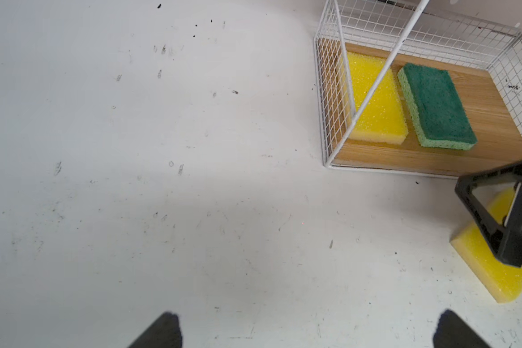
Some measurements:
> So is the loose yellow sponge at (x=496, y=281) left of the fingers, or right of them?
Right
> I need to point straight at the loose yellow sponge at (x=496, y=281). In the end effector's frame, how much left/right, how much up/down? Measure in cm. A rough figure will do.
Right: 19 centimetres; down: 15 centimetres
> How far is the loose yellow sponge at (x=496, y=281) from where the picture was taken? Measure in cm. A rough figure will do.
30 centimetres
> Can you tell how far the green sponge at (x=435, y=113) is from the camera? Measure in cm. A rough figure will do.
38 centimetres
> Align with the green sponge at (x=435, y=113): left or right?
Right
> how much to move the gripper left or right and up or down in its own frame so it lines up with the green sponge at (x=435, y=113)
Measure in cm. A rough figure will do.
Right: 17 centimetres; down: 4 centimetres
